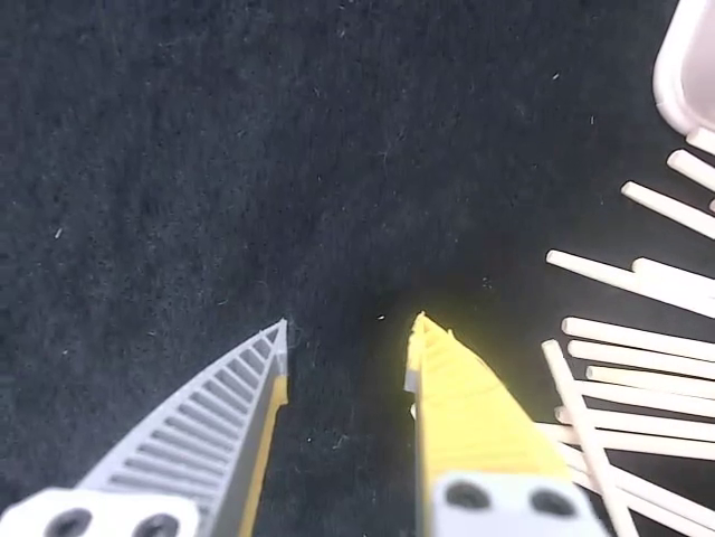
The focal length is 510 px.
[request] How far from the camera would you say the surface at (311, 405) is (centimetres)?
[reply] 15.9 centimetres
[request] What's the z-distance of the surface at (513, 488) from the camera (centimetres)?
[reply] 7.8 centimetres
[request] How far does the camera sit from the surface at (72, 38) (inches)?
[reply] 5.8 inches
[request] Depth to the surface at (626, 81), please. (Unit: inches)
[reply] 6.1 inches
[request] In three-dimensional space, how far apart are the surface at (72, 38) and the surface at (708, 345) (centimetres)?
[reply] 21.8 centimetres
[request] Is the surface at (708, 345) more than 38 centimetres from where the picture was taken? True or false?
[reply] False
